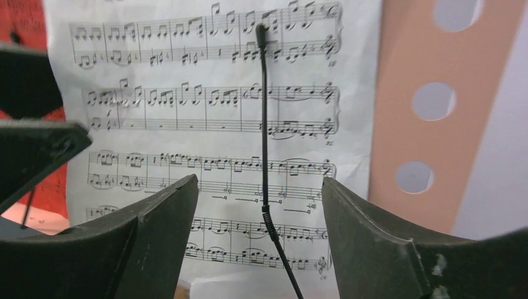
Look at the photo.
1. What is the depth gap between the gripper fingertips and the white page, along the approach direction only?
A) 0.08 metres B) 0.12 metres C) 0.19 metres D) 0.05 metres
A
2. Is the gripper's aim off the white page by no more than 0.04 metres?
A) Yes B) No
B
